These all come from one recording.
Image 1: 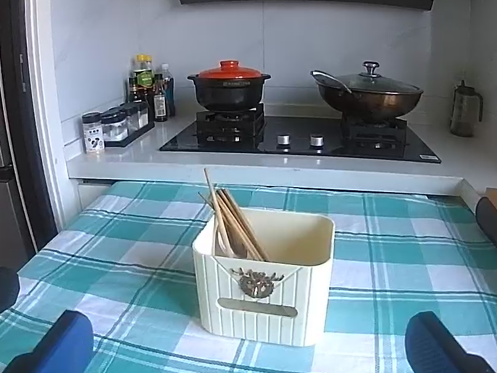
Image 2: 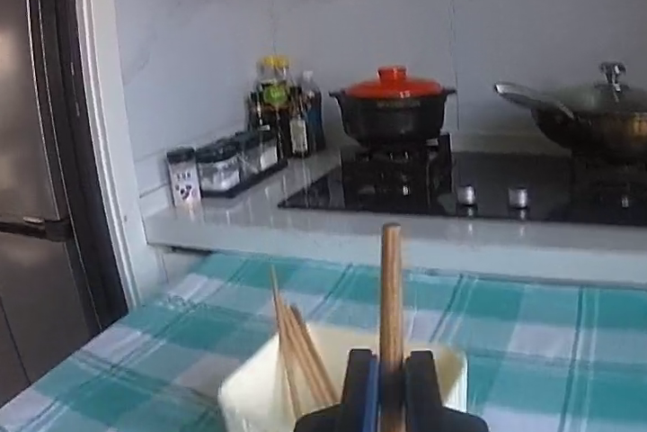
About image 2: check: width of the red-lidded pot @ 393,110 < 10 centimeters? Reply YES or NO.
NO
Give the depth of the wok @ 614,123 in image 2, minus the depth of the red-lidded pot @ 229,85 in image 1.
-21.8 centimeters
